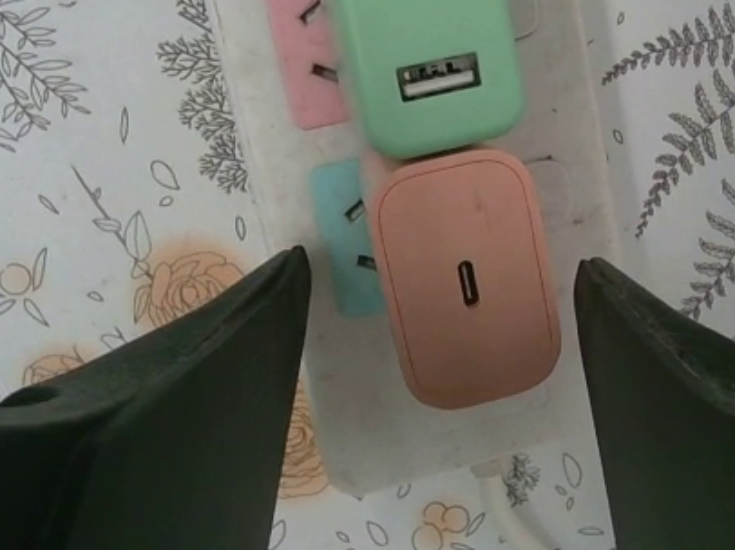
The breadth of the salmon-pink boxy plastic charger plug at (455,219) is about 27 mm.
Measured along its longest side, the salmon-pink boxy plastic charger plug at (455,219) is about 42 mm.
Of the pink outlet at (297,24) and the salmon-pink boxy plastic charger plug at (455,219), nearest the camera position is the salmon-pink boxy plastic charger plug.
